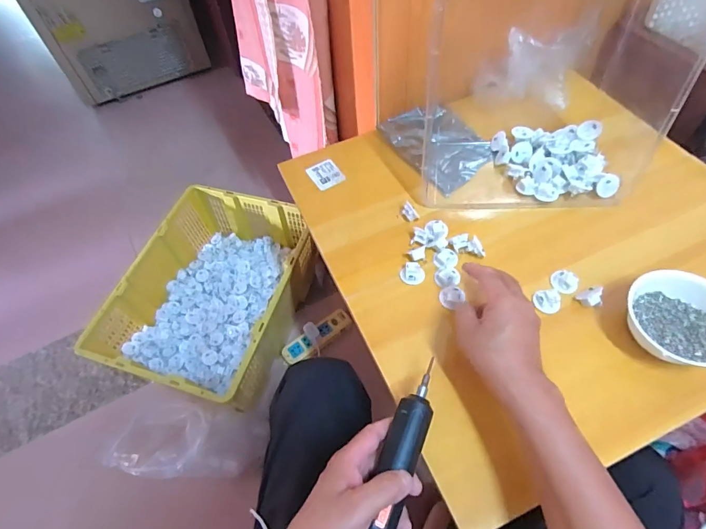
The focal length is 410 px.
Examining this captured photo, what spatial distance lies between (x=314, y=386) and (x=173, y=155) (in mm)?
1514

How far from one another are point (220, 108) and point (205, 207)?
81.9 cm

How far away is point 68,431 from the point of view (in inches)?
37.84

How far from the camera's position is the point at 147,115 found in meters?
1.690

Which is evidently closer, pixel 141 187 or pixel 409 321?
pixel 409 321

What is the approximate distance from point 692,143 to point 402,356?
1173mm

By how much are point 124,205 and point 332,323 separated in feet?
3.562

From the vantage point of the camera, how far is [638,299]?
1.666 feet

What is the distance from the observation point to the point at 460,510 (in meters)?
0.413

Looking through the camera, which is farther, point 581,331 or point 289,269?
point 289,269

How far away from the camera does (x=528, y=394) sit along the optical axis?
366mm

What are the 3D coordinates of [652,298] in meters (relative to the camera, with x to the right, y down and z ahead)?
(0.363, 0.042, 0.507)

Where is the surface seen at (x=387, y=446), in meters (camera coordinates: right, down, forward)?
(0.033, 0.177, 0.400)

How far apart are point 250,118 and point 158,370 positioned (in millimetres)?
1227

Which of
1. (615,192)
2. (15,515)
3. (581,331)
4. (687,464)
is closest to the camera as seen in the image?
(581,331)

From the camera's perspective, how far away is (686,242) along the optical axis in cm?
55.8

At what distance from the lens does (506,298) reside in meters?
0.420

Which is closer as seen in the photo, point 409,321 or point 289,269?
point 409,321

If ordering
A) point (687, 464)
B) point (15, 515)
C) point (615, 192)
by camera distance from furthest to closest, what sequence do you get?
point (15, 515), point (687, 464), point (615, 192)

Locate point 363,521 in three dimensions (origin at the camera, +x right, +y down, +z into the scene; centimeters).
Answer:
(0.8, 21.1, 33.9)

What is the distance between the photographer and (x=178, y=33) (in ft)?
5.189

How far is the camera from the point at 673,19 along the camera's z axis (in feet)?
2.415

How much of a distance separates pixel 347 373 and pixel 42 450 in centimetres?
83.7
